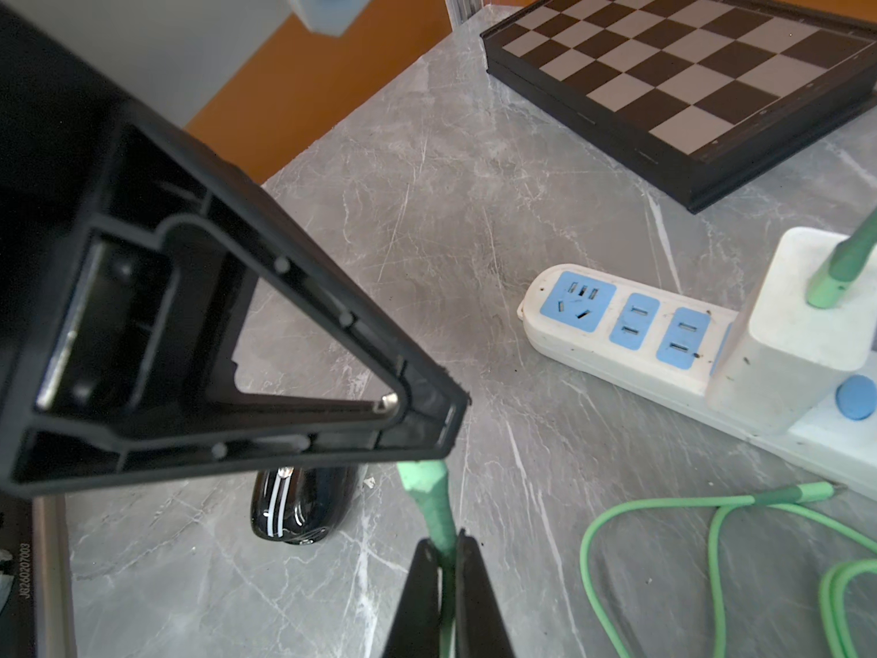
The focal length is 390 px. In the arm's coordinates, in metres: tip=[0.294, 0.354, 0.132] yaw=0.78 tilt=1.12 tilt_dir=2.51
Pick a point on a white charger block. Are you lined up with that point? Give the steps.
White charger block: pixel (792, 349)
Spot straight below the gripper: (523, 599)
Error right in the image: about 0.106 m
Error up in the image: about 0.058 m
Image right, in the arm's axes = (cos(yaw), sin(yaw)) = (cos(0.78), sin(0.78)) = (0.711, 0.703)
Image up, in the arm's axes = (-sin(yaw), cos(yaw)) = (-0.703, 0.711)
Move = error right * image right + error up * image up = 0.106 * (0.711, 0.703) + 0.058 * (-0.703, 0.711) = (0.035, 0.116) m
New position = tip + move = (0.294, 0.354) + (0.035, 0.116) = (0.329, 0.470) m
Distance to move = sqrt(0.035^2 + 0.116^2) = 0.121 m
Lined up (within 0.02 m)? 0.121 >= 0.02, so no
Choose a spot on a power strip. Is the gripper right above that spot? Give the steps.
Power strip: pixel (642, 337)
Spot straight below the gripper: (523, 599)
Error right in the image: about 0.078 m
Error up in the image: about 0.106 m
Image right, in the arm's axes = (cos(yaw), sin(yaw)) = (cos(0.78), sin(0.78)) = (0.711, 0.703)
Image up, in the arm's axes = (-sin(yaw), cos(yaw)) = (-0.703, 0.711)
Move = error right * image right + error up * image up = 0.078 * (0.711, 0.703) + 0.106 * (-0.703, 0.711) = (-0.019, 0.130) m
New position = tip + move = (0.294, 0.354) + (-0.019, 0.130) = (0.275, 0.484) m
Distance to move = sqrt((-0.019)^2 + 0.130^2) = 0.131 m
Lined up (within 0.02 m)? 0.131 >= 0.02, so no
